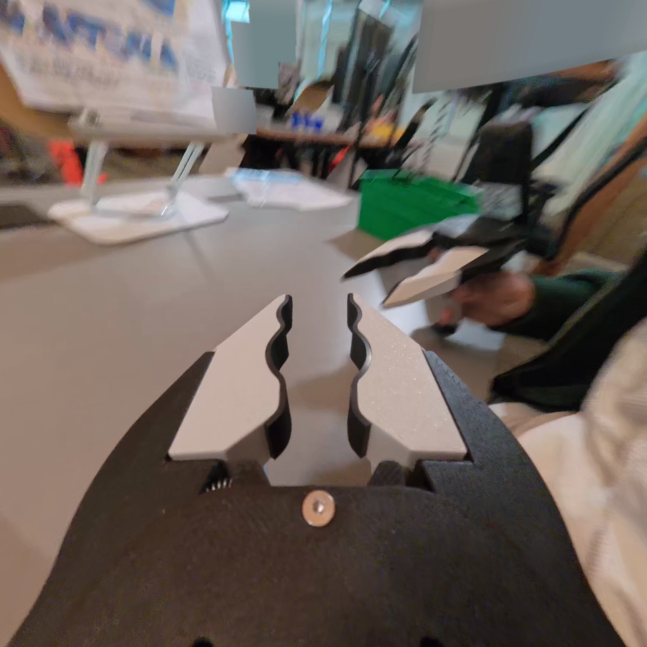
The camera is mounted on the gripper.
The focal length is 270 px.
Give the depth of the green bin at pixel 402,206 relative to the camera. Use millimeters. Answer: 491 mm
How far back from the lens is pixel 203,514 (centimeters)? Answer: 4.9 cm
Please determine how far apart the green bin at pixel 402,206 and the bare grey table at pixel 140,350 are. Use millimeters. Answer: 460 mm
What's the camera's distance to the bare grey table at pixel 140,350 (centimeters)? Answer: 24.0 cm
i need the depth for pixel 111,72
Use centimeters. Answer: 29.7 cm
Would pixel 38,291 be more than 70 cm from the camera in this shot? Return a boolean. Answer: False
